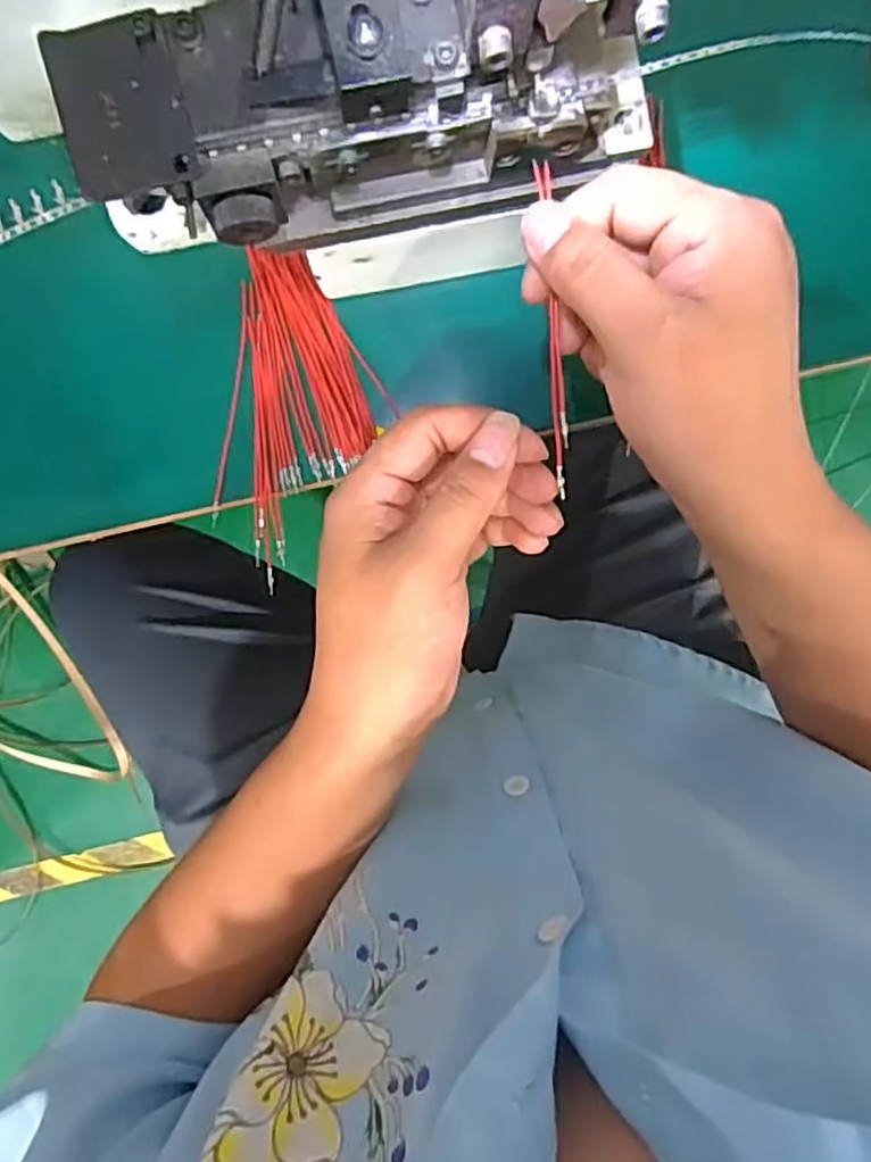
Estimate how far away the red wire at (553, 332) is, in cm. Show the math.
Edges: (540, 163), (564, 501)
Physical size ≈ 11.5 cm
Size in the image = √((564 − 540)² + (501 − 163)²) = 339 px
Focal length ≈ 750 px
Depth = focal length × physical size ÷ size in the image = 750 × 11.5 ÷ 339 = 25.4 cm
